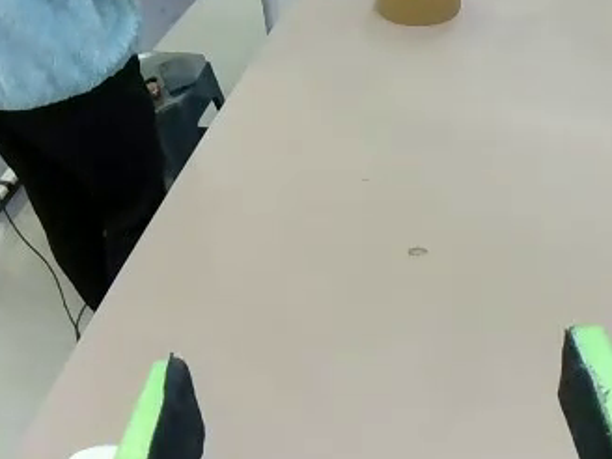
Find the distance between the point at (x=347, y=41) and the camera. I'd say 78.1 centimetres.
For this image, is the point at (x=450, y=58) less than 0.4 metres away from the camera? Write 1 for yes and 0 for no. 0
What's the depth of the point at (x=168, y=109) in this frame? About 155.6 centimetres.
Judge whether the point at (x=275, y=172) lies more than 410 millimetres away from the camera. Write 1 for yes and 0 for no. 1
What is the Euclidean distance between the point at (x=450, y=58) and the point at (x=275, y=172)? Around 26.2 centimetres.
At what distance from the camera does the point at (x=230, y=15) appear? I'd estimate 272.3 centimetres.
